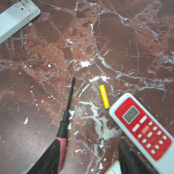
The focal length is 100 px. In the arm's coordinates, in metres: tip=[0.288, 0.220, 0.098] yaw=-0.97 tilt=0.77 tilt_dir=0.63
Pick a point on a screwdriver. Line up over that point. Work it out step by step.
Screwdriver: pixel (63, 125)
Spot straight below the gripper: (88, 132)
Offset right in the image ≈ -0.043 m
Offset up in the image ≈ 0.014 m
Image right, in the arm's axes = (cos(yaw), sin(yaw)) = (cos(-0.97), sin(-0.97)) = (0.565, -0.825)
Image up, in the arm's axes = (-sin(yaw), cos(yaw)) = (0.825, 0.565)
Move = offset right × image right + offset up × image up = -0.043 × (0.565, -0.825) + 0.014 × (0.825, 0.565) = (-0.013, 0.043) m
Target = tip + move = (0.288, 0.220) + (-0.013, 0.043) = (0.275, 0.263) m
Length of the move = √((-0.013)² + 0.043²) = 0.045 m
Lined up to begin with (within 0.02 m)? 0.045 ≥ 0.02, so no
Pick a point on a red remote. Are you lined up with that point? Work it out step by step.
Red remote: pixel (148, 132)
Spot straight below the gripper: (88, 132)
Offset right in the image ≈ 0.100 m
Offset up in the image ≈ 0.001 m
Image right, in the arm's axes = (cos(yaw), sin(yaw)) = (cos(-0.97), sin(-0.97)) = (0.565, -0.825)
Image up, in the arm's axes = (-sin(yaw), cos(yaw)) = (0.825, 0.565)
Move = offset right × image right + offset up × image up = 0.100 × (0.565, -0.825) + 0.001 × (0.825, 0.565) = (0.057, -0.082) m
Target = tip + move = (0.288, 0.220) + (0.057, -0.082) = (0.345, 0.138) m
Length of the move = √(0.057² + (-0.082)²) = 0.100 m
Lined up (within 0.02 m)? 0.100 ≥ 0.02, so no
